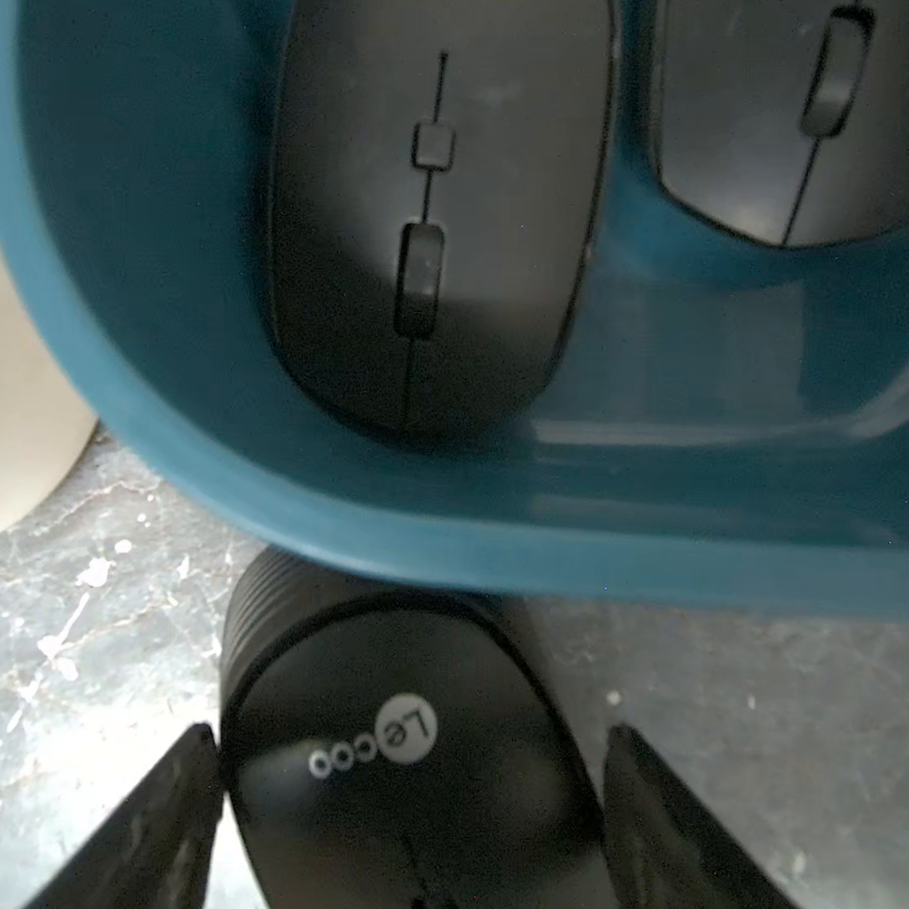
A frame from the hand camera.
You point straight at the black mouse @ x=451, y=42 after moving 0.004 m right and 0.099 m up.
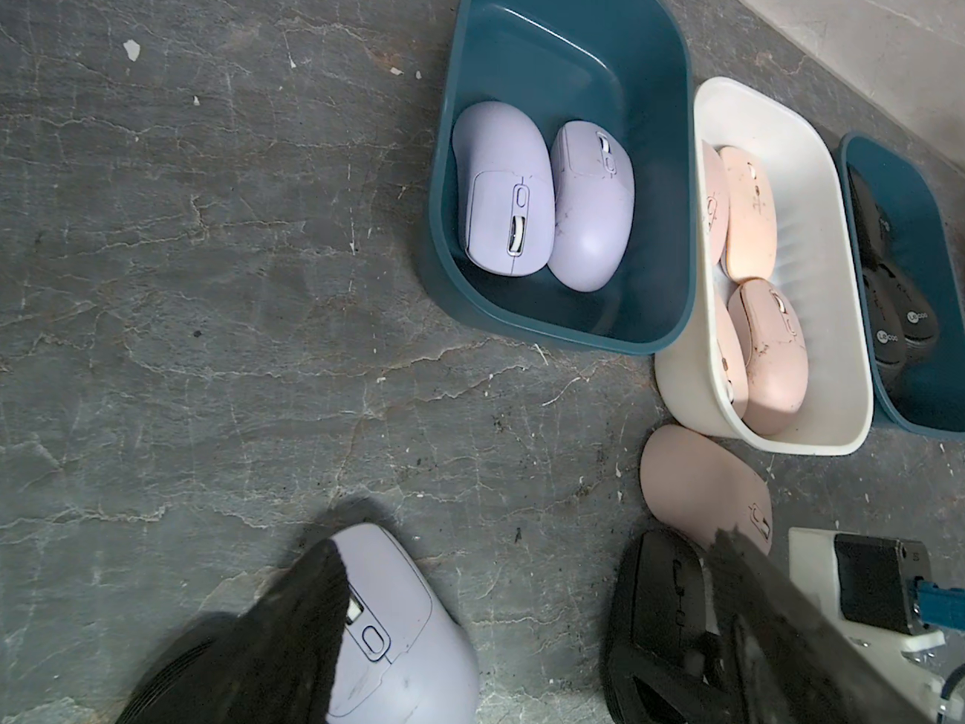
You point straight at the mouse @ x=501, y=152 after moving 0.018 m left and 0.023 m up.
